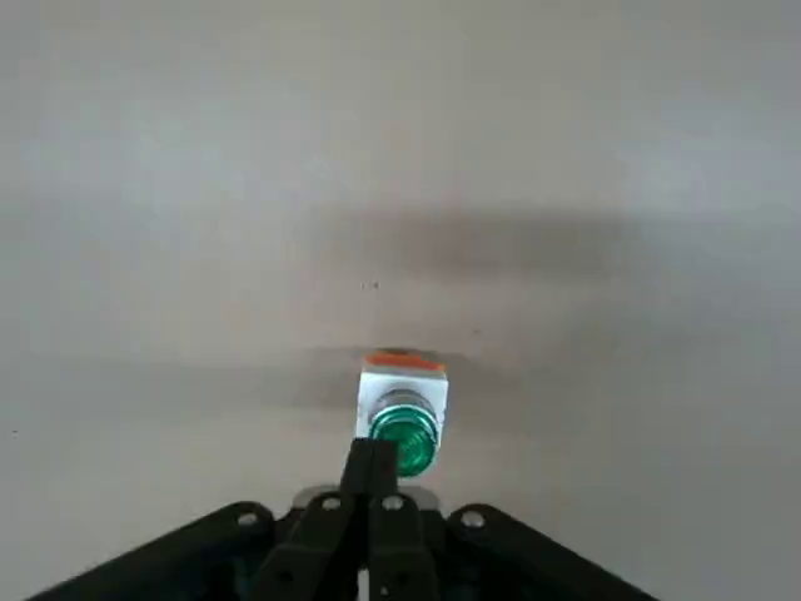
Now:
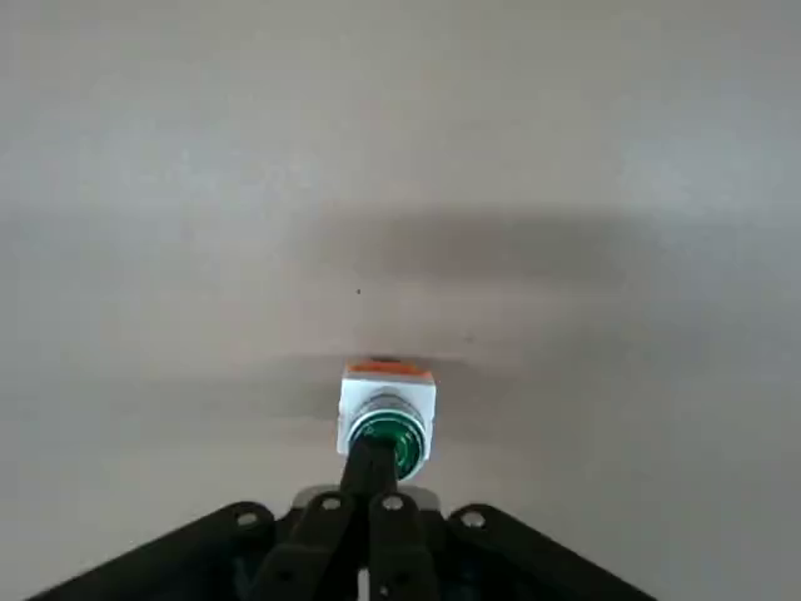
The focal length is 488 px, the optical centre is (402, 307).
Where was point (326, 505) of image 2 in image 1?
on the gripper
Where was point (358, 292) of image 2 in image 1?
[371, 287]
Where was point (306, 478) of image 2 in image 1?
[318, 468]
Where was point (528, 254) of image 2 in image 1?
[536, 252]
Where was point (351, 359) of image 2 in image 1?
[366, 352]
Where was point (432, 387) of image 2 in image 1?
[444, 382]
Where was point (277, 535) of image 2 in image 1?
on the gripper
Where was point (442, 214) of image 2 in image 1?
[453, 212]
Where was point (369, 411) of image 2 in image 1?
[387, 405]
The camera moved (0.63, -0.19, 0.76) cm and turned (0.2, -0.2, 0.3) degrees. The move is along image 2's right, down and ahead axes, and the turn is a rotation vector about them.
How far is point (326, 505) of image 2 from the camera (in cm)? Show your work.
In image 1: it moves with the camera, so can't triangulate
Depth: about 10.8 cm
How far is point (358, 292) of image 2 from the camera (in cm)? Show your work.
In image 1: (371, 287)
Lens distortion: small
With the camera's turn undone = (371, 287) rotated by (-0.2, 0.2, -0.3) degrees = (373, 289)
Shift in x = 373 - 358 = 15 px
Pixels from centre = 373 - 402 = -29 px
Depth = (focal length * move right - pixels from centre * move ahead) / shift = (488 * 0.63 - (-29) * 0.76) / 15 = (307.44 - (-22.04)) / 15 = 329.48 / 15 = 22.0 cm
